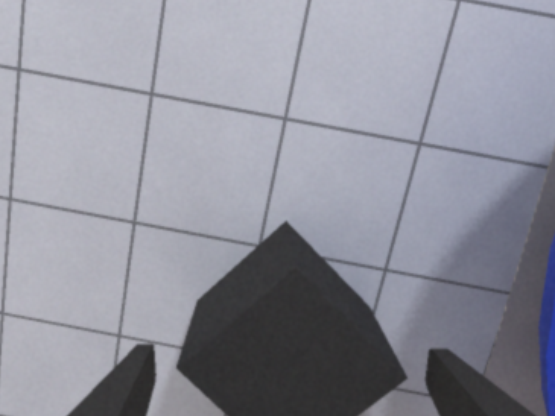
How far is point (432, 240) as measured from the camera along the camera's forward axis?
0.138 metres

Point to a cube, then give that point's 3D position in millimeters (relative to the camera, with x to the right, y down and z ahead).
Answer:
(288, 348), at (2, 32, 103)

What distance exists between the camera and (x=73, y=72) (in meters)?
0.123

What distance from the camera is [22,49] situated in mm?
121

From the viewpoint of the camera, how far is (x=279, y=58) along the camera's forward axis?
12.4 centimetres

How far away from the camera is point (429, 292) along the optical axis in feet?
0.467

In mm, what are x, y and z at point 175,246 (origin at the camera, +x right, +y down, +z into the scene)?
(-32, 12, 136)

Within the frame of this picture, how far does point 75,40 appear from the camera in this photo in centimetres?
12.1

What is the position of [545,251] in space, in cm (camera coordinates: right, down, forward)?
(7.7, 1.3, 14.0)

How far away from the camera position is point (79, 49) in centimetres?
12.1

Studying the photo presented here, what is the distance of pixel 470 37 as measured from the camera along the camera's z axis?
0.412 feet
